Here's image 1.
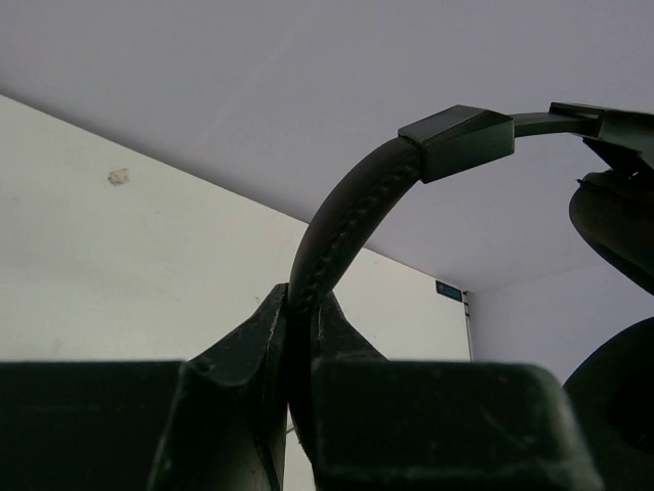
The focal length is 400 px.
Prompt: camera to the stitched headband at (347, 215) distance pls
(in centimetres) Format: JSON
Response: {"estimate_cm": 10.7}

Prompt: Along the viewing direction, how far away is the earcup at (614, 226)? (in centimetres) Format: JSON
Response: {"estimate_cm": 11.8}

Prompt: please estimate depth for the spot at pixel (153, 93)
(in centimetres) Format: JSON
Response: {"estimate_cm": 49.7}

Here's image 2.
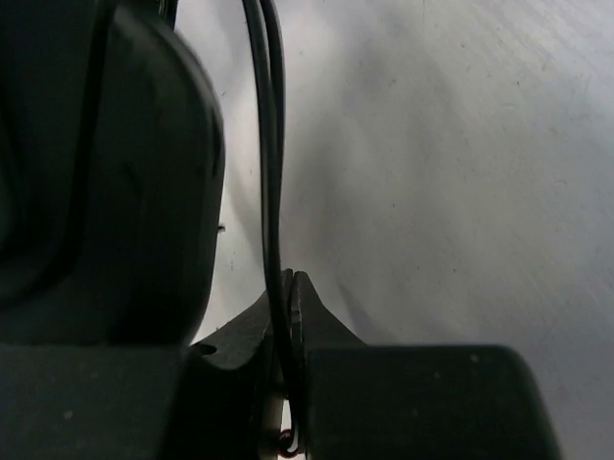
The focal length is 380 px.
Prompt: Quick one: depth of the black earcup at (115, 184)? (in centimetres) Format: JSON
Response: {"estimate_cm": 8.6}

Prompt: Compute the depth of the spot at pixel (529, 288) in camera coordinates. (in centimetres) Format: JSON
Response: {"estimate_cm": 10.5}

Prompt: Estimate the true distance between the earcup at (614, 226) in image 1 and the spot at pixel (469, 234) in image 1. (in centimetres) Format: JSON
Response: {"estimate_cm": 69.7}

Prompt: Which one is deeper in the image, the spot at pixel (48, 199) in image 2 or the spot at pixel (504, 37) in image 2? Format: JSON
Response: {"estimate": "spot at pixel (504, 37) in image 2"}

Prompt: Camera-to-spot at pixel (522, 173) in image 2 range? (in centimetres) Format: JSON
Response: {"estimate_cm": 10.8}

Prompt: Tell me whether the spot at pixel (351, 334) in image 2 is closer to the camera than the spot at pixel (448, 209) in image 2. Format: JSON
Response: {"estimate": true}

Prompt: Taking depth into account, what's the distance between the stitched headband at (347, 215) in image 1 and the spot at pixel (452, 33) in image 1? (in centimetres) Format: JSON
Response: {"estimate_cm": 39.5}

